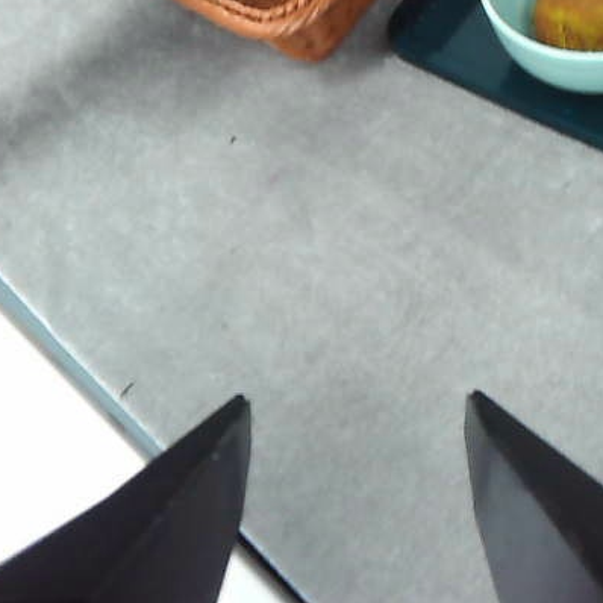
Relative to the gripper, the bowl @ (600, 71) is on the right.
The forward distance from the fingertips along the gripper's axis to the bowl @ (600, 71) is 8.5 in.
To aim directly at the bowl @ (600, 71), the end effector must shift, in its own camera frame, up.
